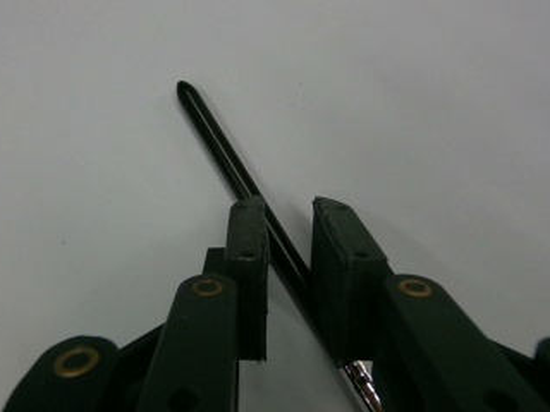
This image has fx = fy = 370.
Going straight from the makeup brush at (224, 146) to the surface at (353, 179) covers 4.3 centimeters.
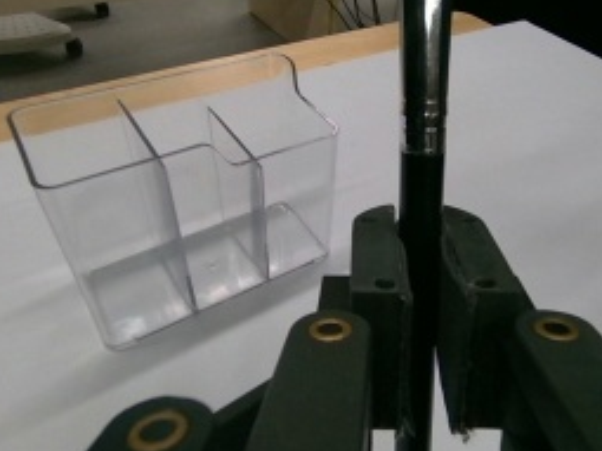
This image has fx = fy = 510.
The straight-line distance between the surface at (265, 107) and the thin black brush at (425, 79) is 21.8 centimeters.
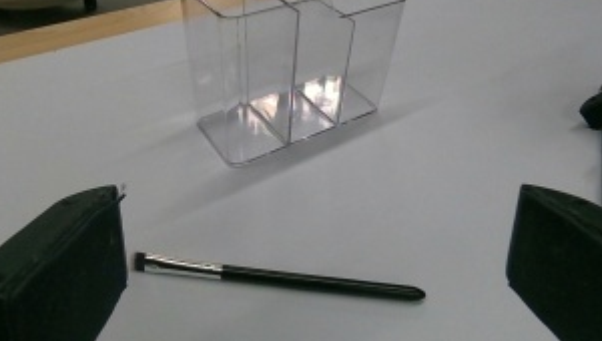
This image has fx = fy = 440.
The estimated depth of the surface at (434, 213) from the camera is 26.3 centimeters.
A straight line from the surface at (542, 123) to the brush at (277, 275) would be 24.2 centimeters long.
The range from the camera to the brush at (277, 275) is 21.9 centimeters.
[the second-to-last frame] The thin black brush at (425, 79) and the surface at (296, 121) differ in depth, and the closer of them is the thin black brush at (425, 79).
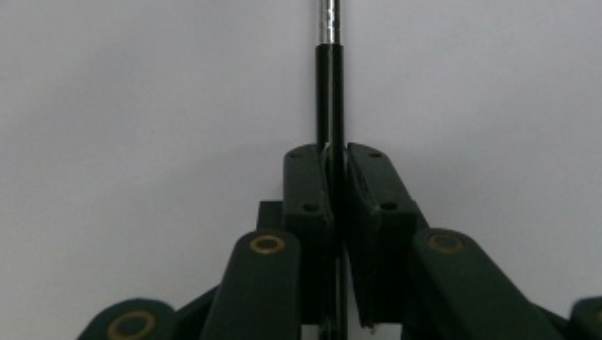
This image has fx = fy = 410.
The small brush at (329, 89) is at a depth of 11.1 centimeters.
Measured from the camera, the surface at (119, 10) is 11.7 centimeters away.
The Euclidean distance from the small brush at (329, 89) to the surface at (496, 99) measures 4.6 centimeters.
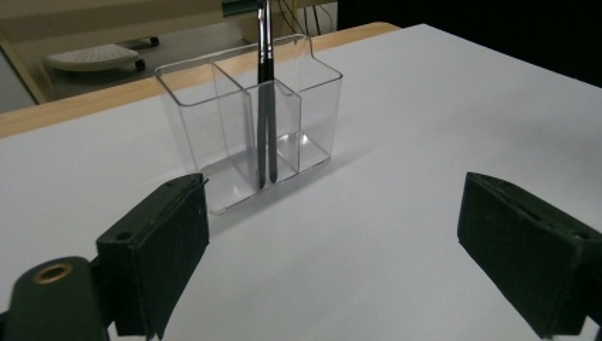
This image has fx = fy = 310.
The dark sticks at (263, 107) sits 20.8 centimeters from the camera.
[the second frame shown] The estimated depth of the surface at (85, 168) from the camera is 25.0 centimeters.
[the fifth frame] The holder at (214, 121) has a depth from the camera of 19.2 centimeters.
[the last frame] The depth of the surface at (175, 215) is 7.6 centimeters.
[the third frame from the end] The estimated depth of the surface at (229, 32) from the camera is 21.4 centimeters.
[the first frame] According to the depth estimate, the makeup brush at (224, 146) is 12.2 centimeters from the camera.
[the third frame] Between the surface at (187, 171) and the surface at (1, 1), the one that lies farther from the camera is the surface at (1, 1).
